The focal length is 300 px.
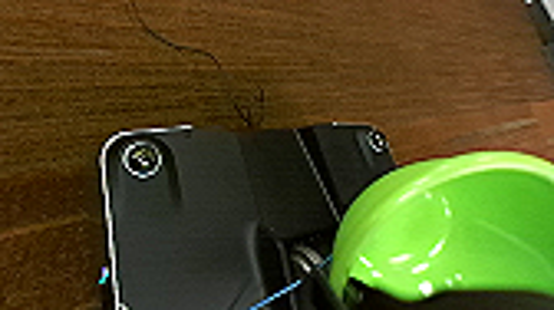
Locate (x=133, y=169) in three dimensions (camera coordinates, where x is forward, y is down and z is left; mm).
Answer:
(462, 23, 222)

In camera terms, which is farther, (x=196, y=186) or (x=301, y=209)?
(x=301, y=209)

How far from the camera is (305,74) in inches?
41.92

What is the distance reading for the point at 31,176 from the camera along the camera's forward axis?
66.6 centimetres

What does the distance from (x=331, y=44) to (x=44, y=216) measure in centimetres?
104.1

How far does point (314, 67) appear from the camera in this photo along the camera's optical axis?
1091 millimetres

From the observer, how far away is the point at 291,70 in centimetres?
104.2

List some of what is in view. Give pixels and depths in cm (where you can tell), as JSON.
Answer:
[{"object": "lime green bowl", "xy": [466, 225]}, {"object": "wood-grained floor", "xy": [245, 70], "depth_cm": 93.9}]

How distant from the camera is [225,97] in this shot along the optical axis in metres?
0.923

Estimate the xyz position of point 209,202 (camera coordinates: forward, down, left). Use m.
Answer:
(0.494, 0.079, 0.111)

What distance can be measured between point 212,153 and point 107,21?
22.90 inches

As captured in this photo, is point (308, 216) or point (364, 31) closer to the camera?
point (308, 216)

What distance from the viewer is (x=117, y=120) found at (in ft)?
2.563

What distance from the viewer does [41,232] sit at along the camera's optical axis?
648 mm

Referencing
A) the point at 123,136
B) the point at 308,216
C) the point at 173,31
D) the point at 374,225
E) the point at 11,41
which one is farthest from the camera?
the point at 173,31

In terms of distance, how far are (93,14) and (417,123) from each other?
122.1 cm

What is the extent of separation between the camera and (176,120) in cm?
84.8

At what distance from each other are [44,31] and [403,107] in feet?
4.056
